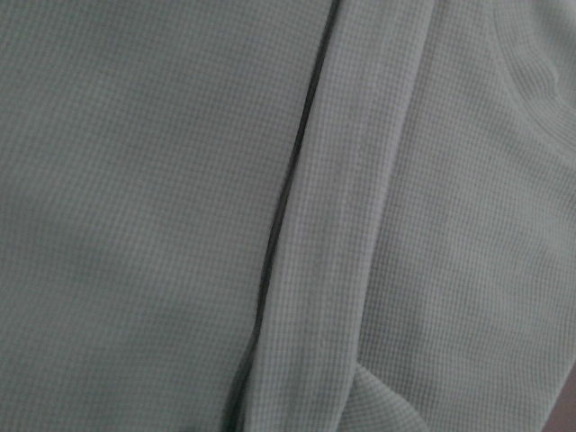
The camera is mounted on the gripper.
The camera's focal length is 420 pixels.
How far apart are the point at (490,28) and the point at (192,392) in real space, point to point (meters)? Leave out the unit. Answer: 0.179
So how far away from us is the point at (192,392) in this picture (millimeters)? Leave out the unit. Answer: 145
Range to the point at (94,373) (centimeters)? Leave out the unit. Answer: 13.7
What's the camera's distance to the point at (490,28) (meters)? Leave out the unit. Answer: 0.165
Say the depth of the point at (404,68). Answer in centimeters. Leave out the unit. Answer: 15.9
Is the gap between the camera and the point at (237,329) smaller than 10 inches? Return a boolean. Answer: true
